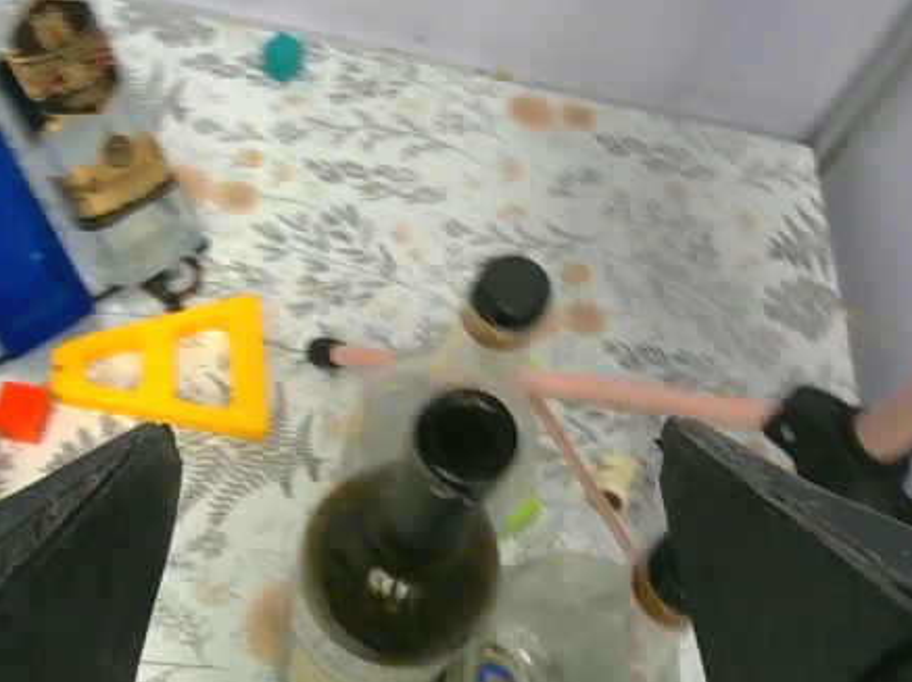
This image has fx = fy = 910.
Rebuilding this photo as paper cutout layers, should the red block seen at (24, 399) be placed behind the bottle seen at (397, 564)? yes
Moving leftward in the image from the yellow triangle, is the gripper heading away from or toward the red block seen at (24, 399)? toward
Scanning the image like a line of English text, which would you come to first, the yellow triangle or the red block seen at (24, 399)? the red block
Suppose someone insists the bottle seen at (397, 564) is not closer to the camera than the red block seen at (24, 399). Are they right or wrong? wrong
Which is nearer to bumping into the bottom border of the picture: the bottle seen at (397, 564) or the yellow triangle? the bottle
